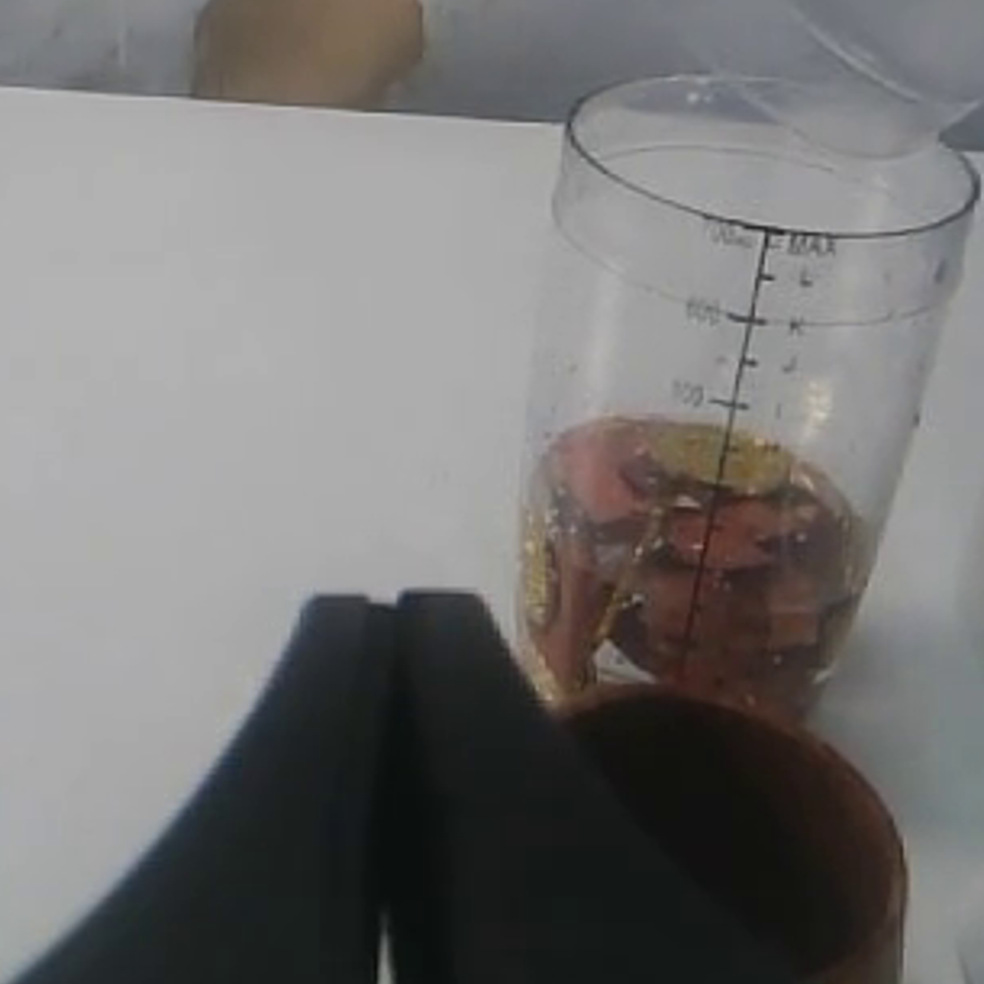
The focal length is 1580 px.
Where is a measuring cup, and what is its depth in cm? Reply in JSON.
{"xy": [746, 282], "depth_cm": 30.1}
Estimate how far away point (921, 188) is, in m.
0.33
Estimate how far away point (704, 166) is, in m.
0.37
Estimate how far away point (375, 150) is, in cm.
71.0
